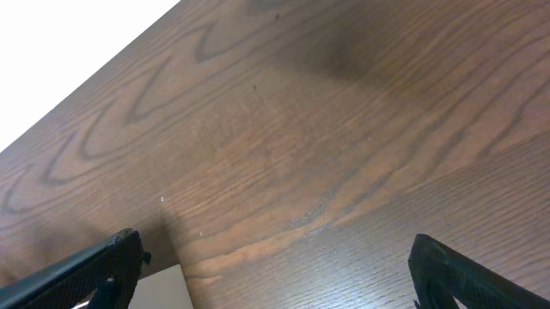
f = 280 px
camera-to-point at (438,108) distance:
9.9 in
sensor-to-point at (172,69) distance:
14.6 in
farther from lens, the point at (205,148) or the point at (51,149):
the point at (51,149)
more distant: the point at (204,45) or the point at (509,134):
the point at (204,45)
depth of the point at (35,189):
17.7 in
